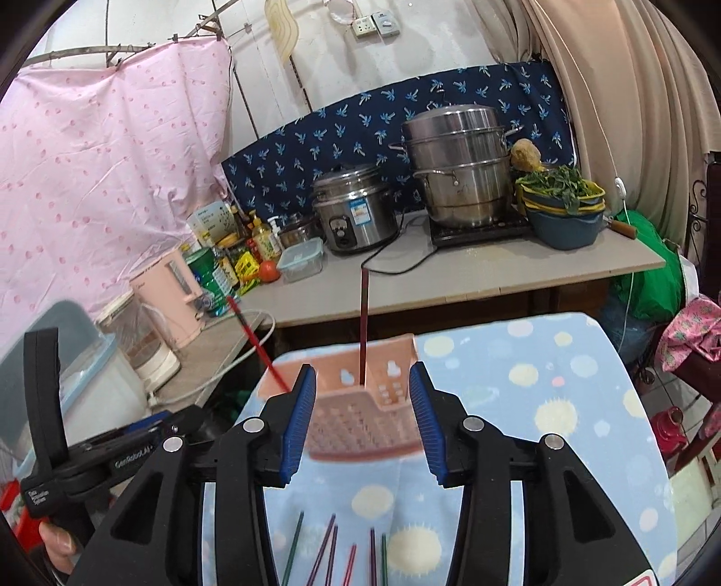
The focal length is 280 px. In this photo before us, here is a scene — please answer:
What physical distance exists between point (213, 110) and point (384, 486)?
1.390 metres

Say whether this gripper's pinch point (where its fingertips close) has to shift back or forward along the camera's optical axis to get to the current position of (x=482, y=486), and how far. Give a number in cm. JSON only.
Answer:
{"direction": "back", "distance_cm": 7.7}

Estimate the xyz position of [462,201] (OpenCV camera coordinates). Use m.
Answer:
(0.250, -0.255, 0.637)

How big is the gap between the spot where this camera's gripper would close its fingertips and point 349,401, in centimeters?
15.5

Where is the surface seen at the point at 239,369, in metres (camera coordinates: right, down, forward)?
(-0.344, 0.185, 0.709)

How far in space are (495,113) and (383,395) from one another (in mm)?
696

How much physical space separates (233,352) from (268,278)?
392 millimetres

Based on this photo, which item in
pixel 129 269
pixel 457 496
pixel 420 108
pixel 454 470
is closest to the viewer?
pixel 454 470

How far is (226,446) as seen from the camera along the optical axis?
6.5 cm

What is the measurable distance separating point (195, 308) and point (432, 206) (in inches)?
28.97

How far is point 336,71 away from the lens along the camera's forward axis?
851 mm

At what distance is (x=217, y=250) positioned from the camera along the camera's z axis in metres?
0.926

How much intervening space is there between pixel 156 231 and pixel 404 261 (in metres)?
0.827

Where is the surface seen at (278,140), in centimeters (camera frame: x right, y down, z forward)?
(-34.1, -65.7, 96.1)

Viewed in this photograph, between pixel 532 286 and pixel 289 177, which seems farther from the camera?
pixel 289 177

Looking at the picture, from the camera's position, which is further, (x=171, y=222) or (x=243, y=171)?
(x=243, y=171)

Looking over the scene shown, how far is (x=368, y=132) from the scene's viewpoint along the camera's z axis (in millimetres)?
893

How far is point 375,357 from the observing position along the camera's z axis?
0.318m

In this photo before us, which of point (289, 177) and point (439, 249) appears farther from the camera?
point (289, 177)

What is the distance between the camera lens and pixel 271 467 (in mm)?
64

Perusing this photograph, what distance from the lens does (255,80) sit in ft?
2.933

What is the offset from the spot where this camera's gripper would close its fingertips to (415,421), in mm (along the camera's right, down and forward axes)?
(58, 98, 163)

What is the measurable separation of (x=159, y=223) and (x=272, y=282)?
0.483 metres

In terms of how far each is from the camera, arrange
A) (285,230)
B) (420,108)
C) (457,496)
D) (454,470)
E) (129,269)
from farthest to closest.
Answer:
(285,230), (420,108), (129,269), (457,496), (454,470)

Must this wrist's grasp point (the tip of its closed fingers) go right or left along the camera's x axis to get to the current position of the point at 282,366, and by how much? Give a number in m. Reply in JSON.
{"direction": "left", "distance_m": 0.102}

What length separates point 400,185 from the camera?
3.345ft

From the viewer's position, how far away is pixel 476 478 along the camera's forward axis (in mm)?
56
